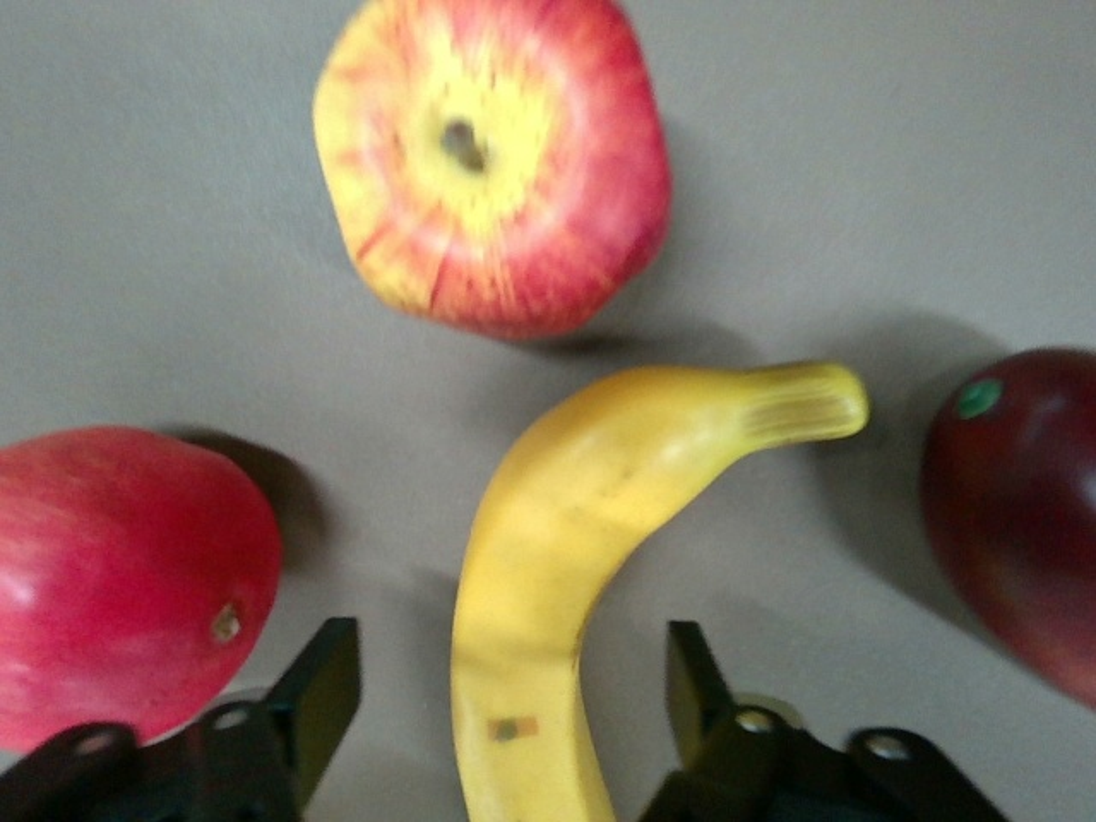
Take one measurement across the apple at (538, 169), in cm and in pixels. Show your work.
Actual size: about 6.0 cm
Opposite edges: (322, 169), (668, 169)
Size in pixels = 668 - 322 = 346 px
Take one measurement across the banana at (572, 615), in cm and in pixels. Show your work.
Actual size: about 11.9 cm
Opposite edges: (462, 788), (729, 370)
Size in pixels = sqrt((729 - 462)^2 + (788 - 370)^2) = 496 px
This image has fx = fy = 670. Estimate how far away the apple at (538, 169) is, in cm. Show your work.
Distance from the camera = focal length * actual size / size in pixels = 670 * 6.0 / 346 = 11.6 cm
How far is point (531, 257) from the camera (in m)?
0.114
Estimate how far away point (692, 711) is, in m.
0.128
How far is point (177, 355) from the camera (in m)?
0.191
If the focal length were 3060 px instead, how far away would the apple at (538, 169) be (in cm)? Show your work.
Distance from the camera = focal length * actual size / size in pixels = 3060 * 6.0 / 346 = 53.1 cm
